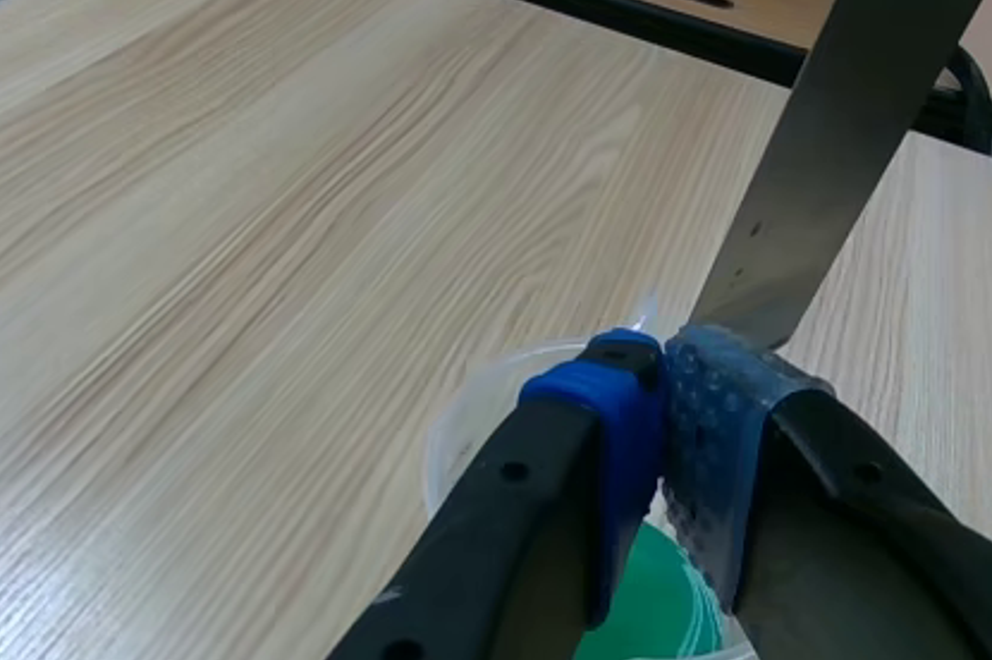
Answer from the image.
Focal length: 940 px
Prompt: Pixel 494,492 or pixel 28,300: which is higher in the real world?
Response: Pixel 494,492

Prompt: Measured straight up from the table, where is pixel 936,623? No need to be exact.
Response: 20 cm

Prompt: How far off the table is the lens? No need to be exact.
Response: 26 cm

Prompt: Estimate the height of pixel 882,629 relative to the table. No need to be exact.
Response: 19 cm

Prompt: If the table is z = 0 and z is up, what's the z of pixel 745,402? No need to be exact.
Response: 18 cm

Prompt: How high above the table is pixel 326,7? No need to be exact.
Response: 0 cm

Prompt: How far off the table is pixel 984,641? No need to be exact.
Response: 20 cm

